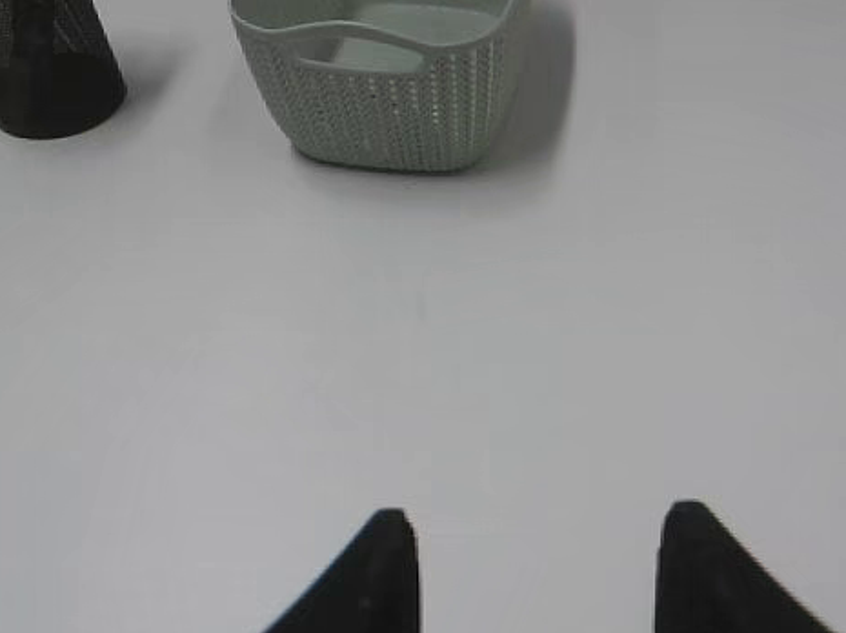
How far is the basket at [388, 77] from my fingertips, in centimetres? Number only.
38.3
